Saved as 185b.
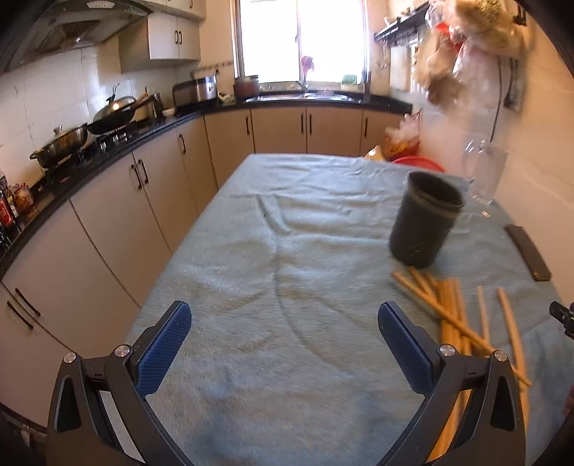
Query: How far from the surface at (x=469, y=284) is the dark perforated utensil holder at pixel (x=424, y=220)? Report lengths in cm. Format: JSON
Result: {"result_cm": 12.7}
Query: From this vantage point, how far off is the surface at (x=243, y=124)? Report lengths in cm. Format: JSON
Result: {"result_cm": 134.4}
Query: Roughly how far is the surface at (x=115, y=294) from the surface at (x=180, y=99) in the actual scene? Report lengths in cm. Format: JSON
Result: {"result_cm": 132.9}
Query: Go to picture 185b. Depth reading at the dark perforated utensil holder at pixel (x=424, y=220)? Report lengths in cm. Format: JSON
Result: {"result_cm": 20.9}
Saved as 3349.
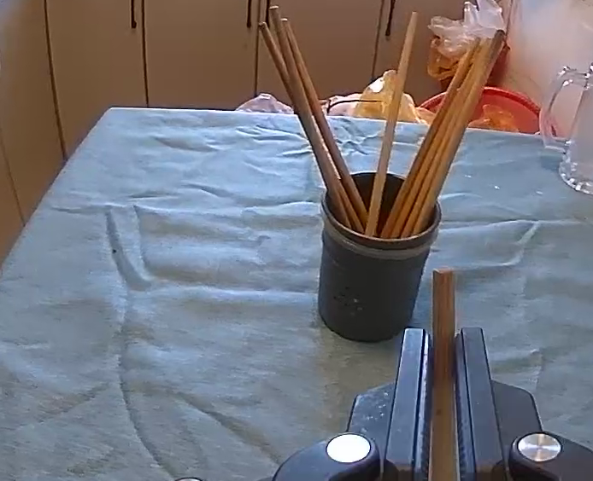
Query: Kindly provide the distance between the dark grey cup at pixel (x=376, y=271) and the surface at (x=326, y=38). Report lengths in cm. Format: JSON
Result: {"result_cm": 131.3}
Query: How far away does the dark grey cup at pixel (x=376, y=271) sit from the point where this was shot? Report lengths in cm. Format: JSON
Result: {"result_cm": 34.0}
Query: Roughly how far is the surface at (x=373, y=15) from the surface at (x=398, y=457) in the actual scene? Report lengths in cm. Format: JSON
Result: {"result_cm": 154.6}
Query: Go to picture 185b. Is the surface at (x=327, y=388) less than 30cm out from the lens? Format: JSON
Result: {"result": true}
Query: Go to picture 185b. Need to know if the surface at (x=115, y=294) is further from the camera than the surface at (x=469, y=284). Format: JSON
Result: {"result": true}
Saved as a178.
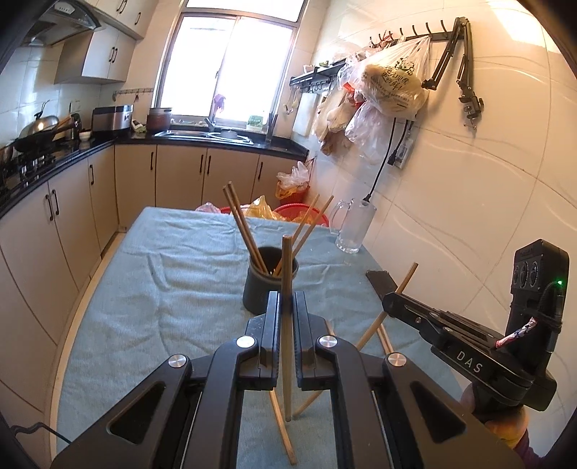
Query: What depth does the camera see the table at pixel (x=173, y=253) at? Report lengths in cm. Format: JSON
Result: {"result_cm": 44.8}
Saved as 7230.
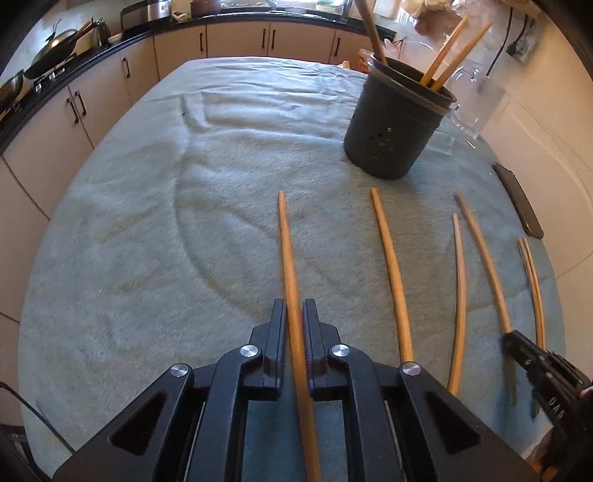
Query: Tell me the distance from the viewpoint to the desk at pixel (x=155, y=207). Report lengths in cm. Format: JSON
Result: {"result_cm": 14.8}
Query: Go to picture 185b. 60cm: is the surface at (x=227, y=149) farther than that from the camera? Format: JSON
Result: {"result": true}
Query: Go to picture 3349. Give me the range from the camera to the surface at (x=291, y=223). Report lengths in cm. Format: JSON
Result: {"result_cm": 49.4}
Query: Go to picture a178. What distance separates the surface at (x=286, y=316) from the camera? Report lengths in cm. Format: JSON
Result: {"result_cm": 11.5}
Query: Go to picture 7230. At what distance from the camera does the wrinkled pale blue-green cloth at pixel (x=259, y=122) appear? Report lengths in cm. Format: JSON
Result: {"result_cm": 21.6}
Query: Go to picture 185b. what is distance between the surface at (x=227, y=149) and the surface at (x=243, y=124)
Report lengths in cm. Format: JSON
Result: {"result_cm": 23.2}
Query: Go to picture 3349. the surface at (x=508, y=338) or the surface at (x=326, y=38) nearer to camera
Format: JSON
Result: {"result": "surface at (x=508, y=338)"}
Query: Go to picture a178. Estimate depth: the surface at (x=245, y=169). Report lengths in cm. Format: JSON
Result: {"result_cm": 148.1}
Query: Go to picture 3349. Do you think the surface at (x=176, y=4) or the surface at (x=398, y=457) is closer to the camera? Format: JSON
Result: {"result": "surface at (x=398, y=457)"}
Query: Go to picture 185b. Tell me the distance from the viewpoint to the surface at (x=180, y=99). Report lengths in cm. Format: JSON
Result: {"result_cm": 121.6}
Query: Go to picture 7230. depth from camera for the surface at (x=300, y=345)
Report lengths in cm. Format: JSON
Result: {"result_cm": 11.6}
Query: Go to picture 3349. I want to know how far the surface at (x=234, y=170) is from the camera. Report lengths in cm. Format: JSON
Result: {"result_cm": 56.6}
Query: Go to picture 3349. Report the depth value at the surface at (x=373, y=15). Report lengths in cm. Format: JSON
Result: {"result_cm": 144.6}
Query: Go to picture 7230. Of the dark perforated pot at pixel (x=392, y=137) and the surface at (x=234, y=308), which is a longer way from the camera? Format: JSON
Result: {"result": "dark perforated pot at pixel (x=392, y=137)"}
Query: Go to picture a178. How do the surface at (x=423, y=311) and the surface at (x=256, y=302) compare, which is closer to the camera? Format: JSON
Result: {"result": "surface at (x=423, y=311)"}
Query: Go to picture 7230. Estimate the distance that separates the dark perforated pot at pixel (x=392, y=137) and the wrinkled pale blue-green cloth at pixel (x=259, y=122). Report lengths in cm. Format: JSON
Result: {"result_cm": 13.8}
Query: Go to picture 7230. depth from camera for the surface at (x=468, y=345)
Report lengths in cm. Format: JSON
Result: {"result_cm": 12.9}
